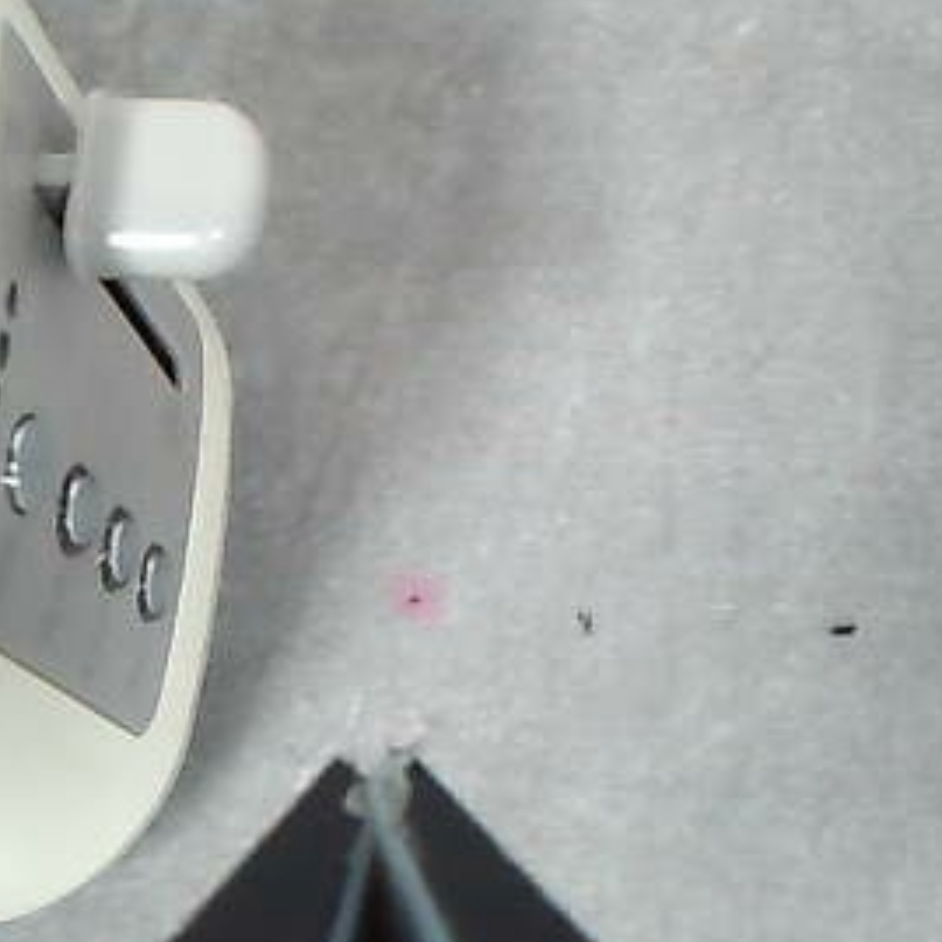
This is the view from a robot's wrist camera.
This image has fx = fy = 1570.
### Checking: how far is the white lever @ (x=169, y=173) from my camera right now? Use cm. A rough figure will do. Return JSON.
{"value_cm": 23}

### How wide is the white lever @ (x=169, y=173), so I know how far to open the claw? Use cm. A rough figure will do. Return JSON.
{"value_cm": 3}

